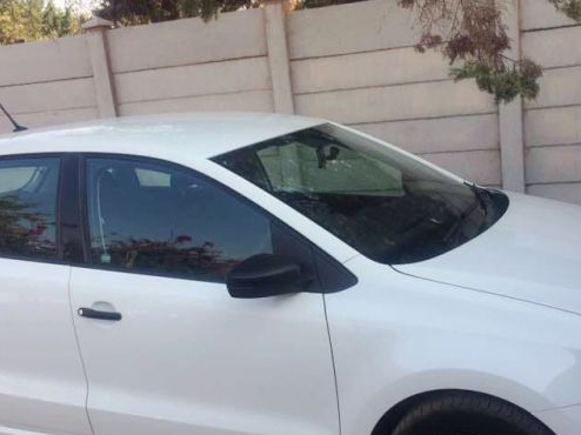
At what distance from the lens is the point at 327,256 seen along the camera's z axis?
10.6 feet

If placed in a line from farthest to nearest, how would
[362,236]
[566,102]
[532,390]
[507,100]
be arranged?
[566,102] > [507,100] > [362,236] > [532,390]

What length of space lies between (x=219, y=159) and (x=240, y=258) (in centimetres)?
45

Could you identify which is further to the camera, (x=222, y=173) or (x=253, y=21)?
(x=253, y=21)

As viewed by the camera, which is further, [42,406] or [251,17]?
[251,17]

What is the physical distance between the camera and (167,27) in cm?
708

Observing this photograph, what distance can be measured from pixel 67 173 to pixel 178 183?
56 cm

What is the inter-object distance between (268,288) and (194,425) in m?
0.71

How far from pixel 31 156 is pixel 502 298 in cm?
223

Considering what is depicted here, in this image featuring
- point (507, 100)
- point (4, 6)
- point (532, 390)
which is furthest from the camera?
point (4, 6)

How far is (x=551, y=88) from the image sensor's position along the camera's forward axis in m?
5.87

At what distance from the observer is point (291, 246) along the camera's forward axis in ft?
10.8

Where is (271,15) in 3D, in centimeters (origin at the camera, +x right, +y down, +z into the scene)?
(-14, -149, 661)

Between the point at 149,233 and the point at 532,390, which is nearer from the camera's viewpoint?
the point at 532,390

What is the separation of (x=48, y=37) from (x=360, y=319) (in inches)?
268

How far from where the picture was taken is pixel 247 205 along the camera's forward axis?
3.44 m

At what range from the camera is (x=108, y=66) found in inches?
288

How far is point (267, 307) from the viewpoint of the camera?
3.26 m

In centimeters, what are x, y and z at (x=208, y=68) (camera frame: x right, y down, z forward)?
(-64, -116, 697)

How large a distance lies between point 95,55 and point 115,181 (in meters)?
3.82

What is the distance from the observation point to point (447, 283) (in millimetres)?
3076

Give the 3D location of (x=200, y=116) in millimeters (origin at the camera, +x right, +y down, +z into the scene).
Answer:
(-450, -501, 4453)

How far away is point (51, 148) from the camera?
3958mm
